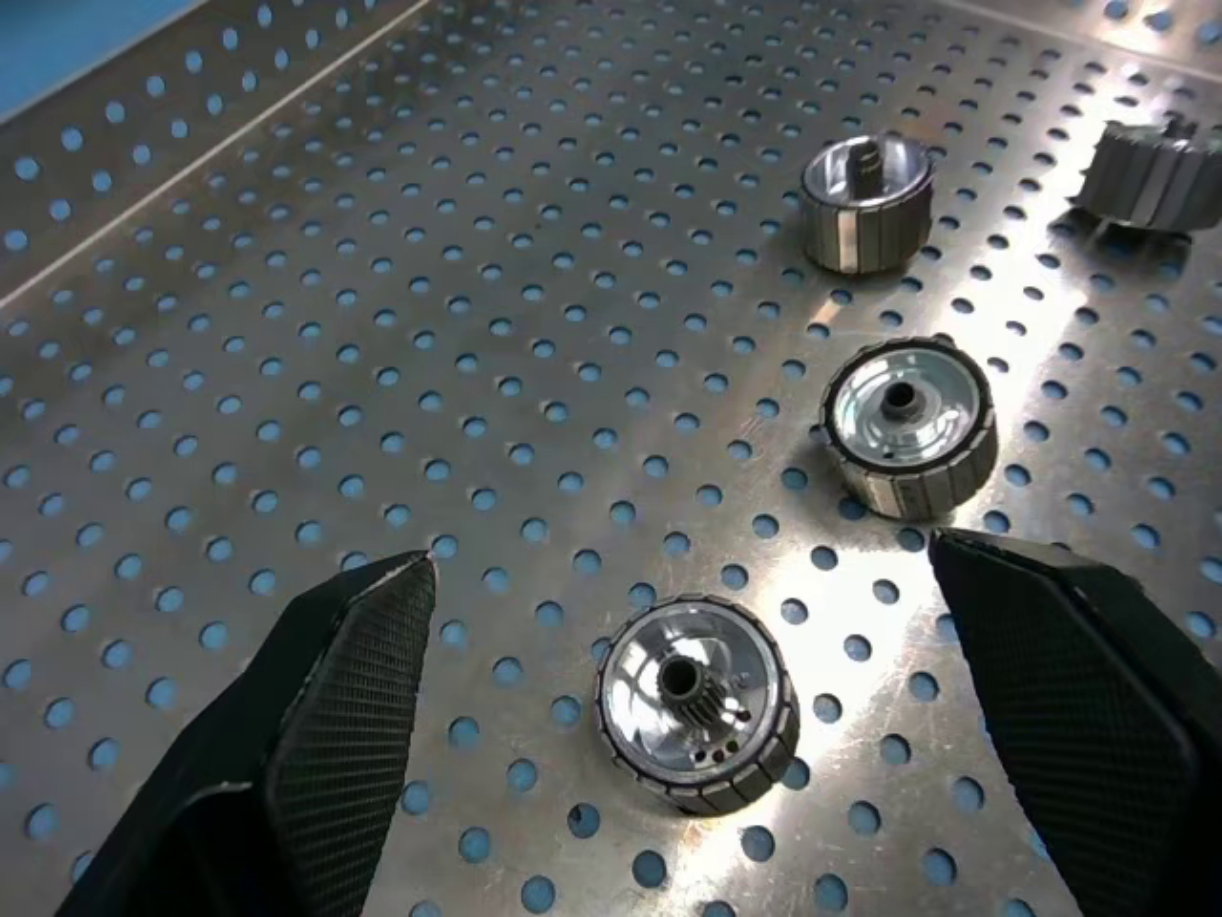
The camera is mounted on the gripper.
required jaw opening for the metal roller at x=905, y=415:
0.037 m
